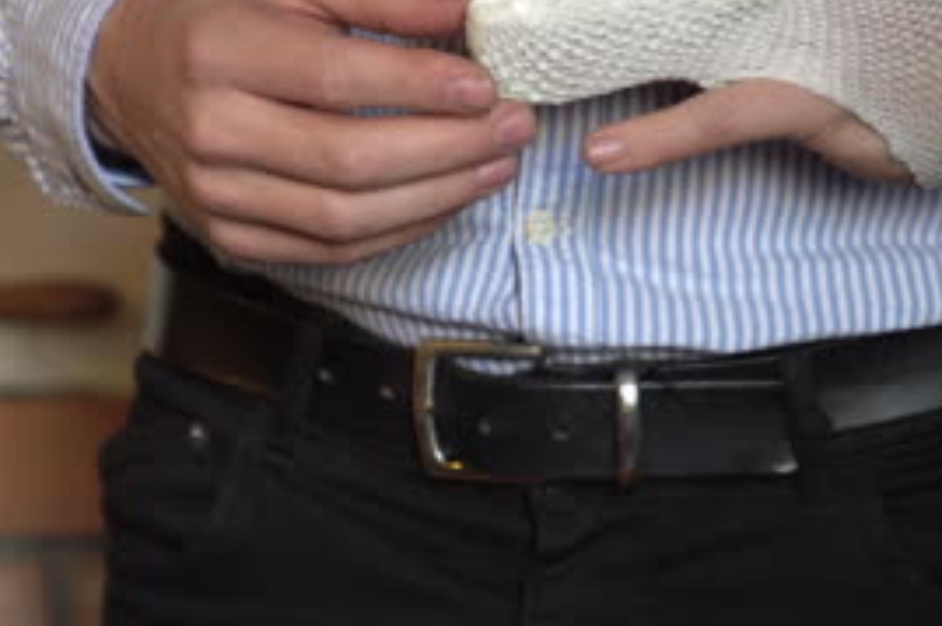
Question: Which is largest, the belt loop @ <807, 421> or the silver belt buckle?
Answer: The silver belt buckle is the bigger object.

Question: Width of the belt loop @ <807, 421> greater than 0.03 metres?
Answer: Nope

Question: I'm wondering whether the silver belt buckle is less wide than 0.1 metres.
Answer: Yep

